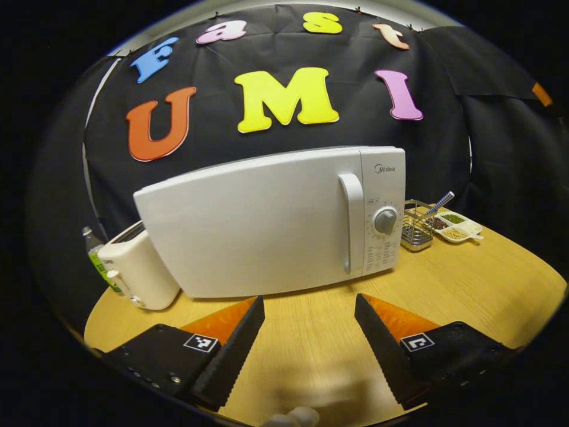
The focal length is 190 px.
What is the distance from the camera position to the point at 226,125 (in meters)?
0.555

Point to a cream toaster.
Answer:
(137, 273)

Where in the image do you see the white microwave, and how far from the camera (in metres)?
(268, 225), 0.242 metres

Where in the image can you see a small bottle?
(93, 255)

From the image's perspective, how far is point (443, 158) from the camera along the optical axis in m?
0.587

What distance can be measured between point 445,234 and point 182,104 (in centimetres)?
92.5

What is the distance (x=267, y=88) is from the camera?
1.731 ft

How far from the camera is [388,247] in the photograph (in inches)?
10.60

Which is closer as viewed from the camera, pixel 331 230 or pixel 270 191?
pixel 270 191

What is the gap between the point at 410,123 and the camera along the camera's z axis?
55.8 cm

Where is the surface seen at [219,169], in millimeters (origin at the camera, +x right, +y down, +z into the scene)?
(-80, -59, 214)

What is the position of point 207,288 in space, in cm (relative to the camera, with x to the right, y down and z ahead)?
(-14.0, 14.7, 29.2)

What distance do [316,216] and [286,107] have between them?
1.720 ft

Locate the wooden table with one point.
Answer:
[488, 279]

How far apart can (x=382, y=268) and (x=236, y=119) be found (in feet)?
2.093

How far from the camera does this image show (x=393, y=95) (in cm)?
52.2

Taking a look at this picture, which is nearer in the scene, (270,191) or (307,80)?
(270,191)

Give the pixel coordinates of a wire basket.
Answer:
(416, 229)

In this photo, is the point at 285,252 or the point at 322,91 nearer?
the point at 285,252

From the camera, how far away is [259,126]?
569 mm

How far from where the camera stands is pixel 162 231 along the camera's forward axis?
237mm

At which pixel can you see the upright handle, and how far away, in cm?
[352,222], 22.6 cm

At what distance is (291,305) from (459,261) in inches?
13.82
